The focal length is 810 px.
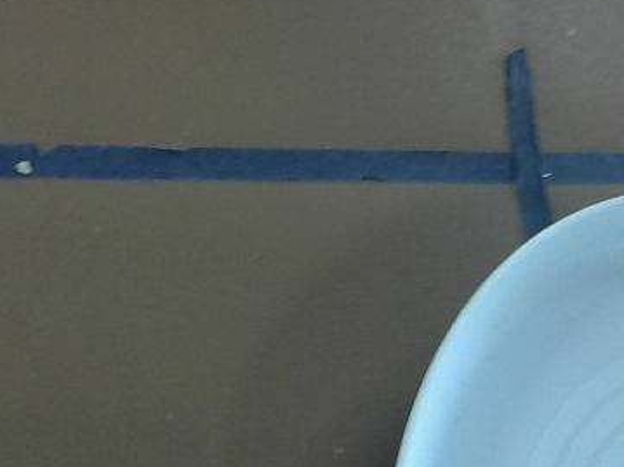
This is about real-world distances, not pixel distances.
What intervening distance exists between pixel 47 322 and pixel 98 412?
2.5cm

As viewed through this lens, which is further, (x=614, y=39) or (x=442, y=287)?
(x=614, y=39)

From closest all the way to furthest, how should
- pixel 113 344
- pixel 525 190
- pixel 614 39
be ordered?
pixel 113 344, pixel 525 190, pixel 614 39

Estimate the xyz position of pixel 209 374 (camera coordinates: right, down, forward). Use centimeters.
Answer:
(-2.4, 3.3, 19.6)

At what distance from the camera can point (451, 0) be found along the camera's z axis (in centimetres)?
24.4

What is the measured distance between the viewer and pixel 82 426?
0.619ft

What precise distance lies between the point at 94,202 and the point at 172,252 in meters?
0.02

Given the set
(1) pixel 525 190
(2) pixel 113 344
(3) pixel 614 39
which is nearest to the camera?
(2) pixel 113 344

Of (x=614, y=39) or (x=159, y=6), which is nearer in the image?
(x=159, y=6)

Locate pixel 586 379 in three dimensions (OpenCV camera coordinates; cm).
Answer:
(6.8, 3.6, 20.1)

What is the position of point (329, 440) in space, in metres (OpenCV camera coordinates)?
(0.004, 0.049, 0.195)

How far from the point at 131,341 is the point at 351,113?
85 mm

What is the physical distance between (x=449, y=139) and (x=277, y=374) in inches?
3.23

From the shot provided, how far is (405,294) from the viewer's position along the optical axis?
0.689 ft

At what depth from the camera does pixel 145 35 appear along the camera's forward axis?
0.22m

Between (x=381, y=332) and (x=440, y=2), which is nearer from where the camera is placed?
(x=381, y=332)

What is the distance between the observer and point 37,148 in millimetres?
209

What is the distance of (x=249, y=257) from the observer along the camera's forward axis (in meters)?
0.21

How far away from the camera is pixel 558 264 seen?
19.7cm

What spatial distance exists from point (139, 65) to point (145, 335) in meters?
0.07

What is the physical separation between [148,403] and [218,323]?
2.4 centimetres

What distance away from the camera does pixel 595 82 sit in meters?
0.24

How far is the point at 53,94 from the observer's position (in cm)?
21.4
